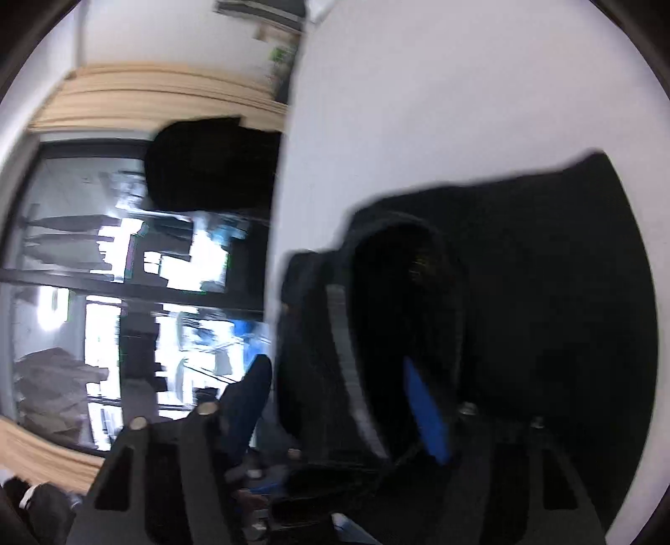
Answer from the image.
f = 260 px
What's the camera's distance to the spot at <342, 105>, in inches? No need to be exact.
13 in
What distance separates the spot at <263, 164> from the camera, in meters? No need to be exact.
1.24 m
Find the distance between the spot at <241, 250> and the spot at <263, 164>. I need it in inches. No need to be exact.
23 in
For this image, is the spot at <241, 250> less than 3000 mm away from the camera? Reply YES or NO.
YES
